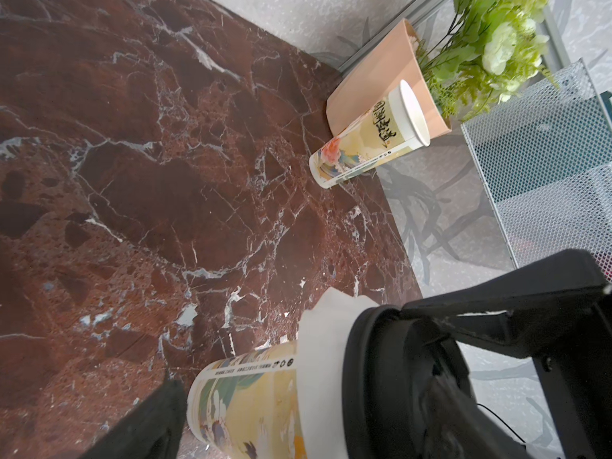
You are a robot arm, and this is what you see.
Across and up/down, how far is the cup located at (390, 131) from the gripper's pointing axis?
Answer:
Move the gripper 11.5 centimeters to the right and 4.6 centimeters up.
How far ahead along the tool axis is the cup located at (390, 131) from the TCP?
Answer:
The cup located at (390, 131) is 32.1 centimeters ahead.
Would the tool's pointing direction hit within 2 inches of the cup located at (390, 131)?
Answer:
no
